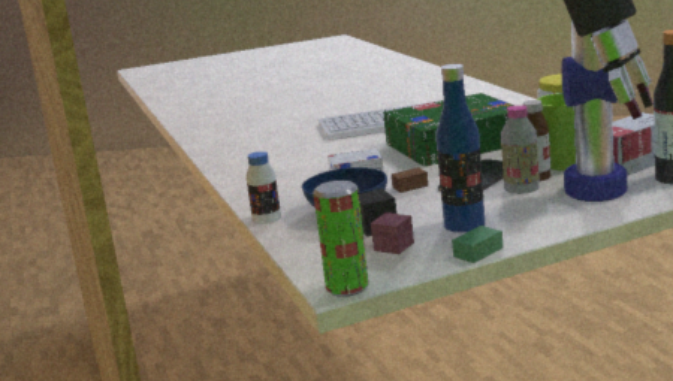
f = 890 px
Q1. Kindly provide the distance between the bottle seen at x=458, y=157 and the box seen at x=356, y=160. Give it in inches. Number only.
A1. 13.7

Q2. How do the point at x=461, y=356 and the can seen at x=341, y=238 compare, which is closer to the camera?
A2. can seen at x=341, y=238

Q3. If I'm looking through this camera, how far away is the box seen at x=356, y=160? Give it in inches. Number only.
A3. 60.1

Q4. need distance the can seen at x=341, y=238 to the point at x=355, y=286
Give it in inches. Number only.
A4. 2.6

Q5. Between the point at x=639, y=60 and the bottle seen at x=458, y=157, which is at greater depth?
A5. bottle seen at x=458, y=157

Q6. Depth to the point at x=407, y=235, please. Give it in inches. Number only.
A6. 47.6

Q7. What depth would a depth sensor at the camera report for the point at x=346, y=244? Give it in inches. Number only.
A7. 42.2

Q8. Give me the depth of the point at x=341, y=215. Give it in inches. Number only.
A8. 41.7

